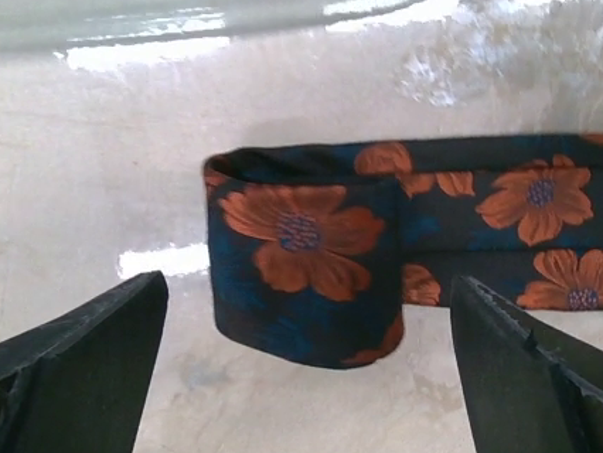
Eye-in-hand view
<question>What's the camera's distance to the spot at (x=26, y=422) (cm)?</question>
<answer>8.5</answer>
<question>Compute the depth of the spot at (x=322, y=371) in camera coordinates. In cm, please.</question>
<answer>24.7</answer>
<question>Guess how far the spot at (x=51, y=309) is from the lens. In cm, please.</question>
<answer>24.9</answer>
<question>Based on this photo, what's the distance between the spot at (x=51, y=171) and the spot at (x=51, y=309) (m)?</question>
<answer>0.061</answer>
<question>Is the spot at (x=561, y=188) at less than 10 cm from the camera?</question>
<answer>no</answer>
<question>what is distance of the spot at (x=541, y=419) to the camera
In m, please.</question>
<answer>0.084</answer>
